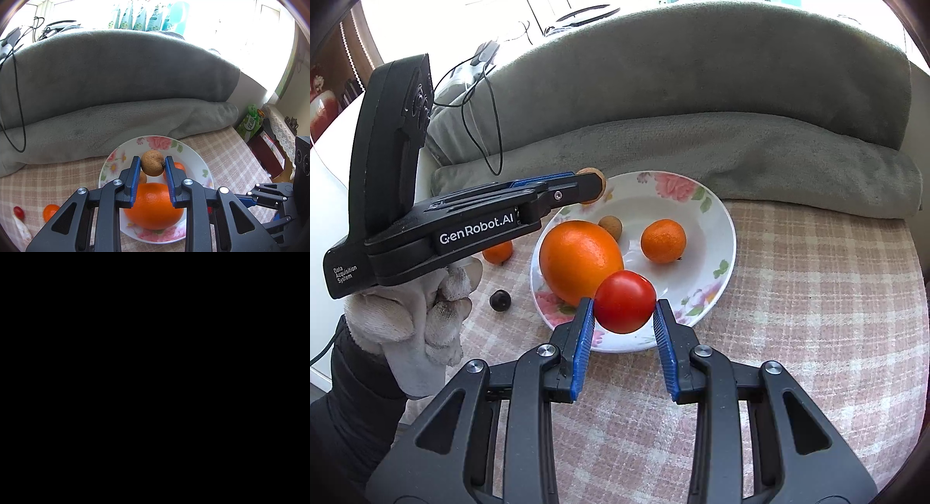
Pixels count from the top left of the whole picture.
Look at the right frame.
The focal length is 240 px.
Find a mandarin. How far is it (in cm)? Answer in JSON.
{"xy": [664, 240], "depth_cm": 18.2}
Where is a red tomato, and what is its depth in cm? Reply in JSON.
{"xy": [624, 301], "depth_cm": 10.8}
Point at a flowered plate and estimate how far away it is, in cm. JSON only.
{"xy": [727, 229], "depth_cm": 17.3}
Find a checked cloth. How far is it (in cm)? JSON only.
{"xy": [814, 310], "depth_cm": 13.9}
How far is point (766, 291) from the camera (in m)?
0.165
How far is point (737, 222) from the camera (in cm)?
21.2
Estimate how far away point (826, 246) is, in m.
0.162
